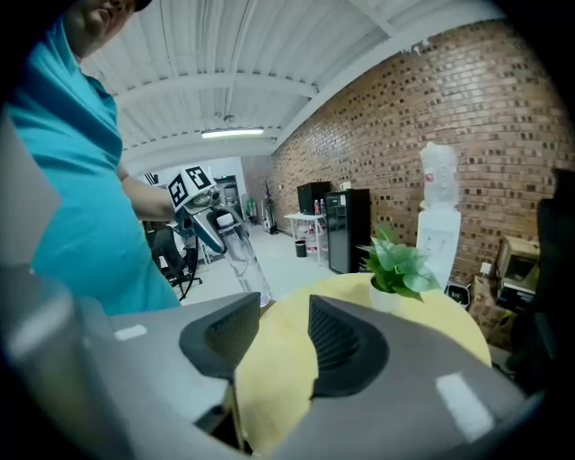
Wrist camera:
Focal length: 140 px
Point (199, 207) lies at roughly 0.21 meters from the camera.
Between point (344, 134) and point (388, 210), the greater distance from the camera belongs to point (344, 134).
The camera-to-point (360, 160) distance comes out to 1.60 meters.
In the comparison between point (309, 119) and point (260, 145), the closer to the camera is point (309, 119).
